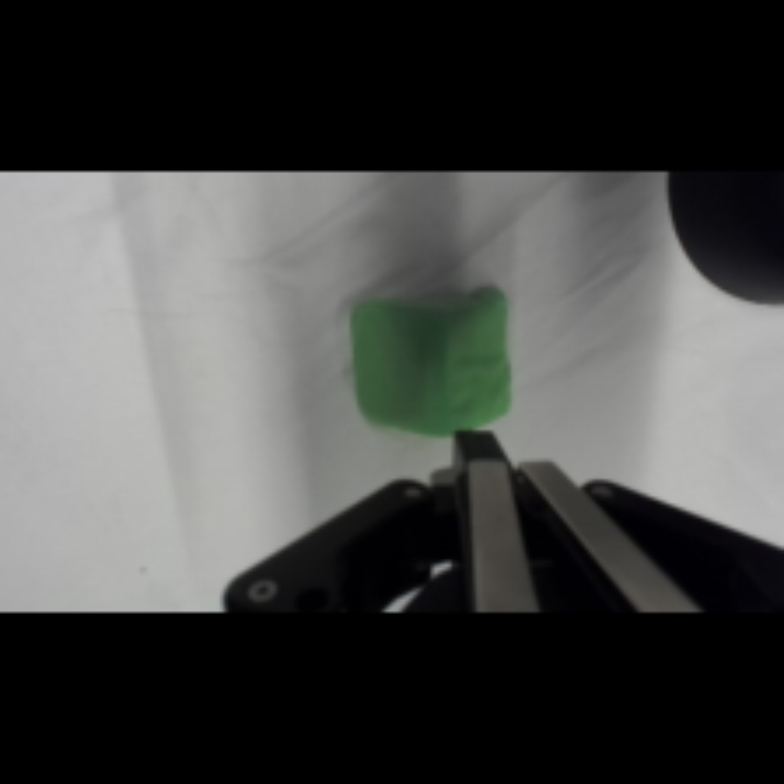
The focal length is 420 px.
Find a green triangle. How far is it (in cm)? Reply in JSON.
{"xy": [432, 358], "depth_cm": 23.9}
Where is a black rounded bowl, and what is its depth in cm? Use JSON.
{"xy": [736, 229], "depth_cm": 23.8}
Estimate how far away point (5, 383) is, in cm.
27.9
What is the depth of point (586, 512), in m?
0.096
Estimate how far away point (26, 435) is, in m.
0.289
